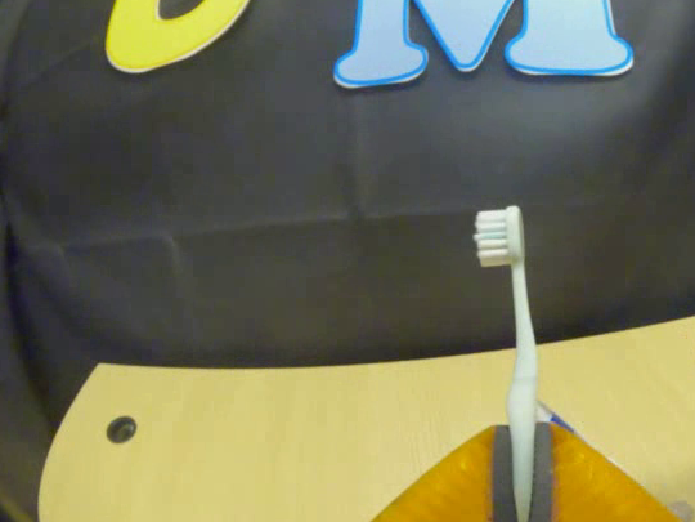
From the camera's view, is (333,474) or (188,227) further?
(188,227)

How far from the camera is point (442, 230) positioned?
23.85 inches

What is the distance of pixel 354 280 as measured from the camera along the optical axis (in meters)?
0.662

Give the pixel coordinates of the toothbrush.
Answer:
[519, 337]

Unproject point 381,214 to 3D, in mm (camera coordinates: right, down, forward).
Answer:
(49, -77, 610)

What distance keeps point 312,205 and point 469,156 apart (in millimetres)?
246

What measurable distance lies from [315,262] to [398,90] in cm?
31.5

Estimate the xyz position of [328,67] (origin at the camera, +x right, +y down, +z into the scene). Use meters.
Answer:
(-0.051, -0.301, 0.531)

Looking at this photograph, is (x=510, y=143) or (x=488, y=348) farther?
(x=488, y=348)

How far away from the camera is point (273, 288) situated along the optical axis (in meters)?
0.689

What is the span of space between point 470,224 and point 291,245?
0.923ft

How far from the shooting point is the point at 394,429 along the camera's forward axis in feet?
1.538

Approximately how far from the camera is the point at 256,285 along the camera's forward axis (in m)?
0.692

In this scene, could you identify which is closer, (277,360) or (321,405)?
(321,405)

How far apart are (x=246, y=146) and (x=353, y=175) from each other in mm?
176

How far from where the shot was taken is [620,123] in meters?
0.488

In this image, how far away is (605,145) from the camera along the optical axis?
0.508m

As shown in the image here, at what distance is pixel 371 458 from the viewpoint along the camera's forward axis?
1.421ft
